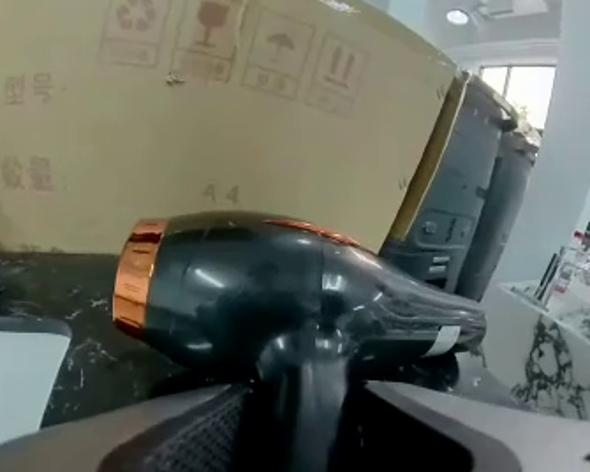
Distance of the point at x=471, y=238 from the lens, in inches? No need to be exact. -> 38 inches.
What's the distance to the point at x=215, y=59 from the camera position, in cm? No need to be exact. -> 20 centimetres.
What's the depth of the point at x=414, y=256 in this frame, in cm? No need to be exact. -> 83 centimetres.
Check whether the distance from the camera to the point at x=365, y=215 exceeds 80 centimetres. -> No.
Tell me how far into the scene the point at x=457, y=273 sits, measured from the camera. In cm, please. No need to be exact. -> 101 centimetres.
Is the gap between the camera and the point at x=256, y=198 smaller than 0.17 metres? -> No.
